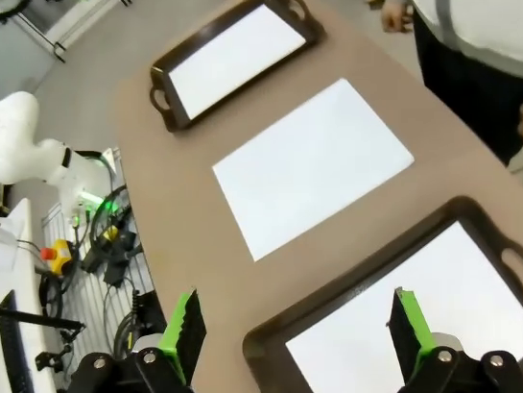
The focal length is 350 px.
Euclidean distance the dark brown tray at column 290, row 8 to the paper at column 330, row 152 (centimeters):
42.6
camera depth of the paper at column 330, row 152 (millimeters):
568
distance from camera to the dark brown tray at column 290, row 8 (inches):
29.5
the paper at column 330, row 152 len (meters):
0.296
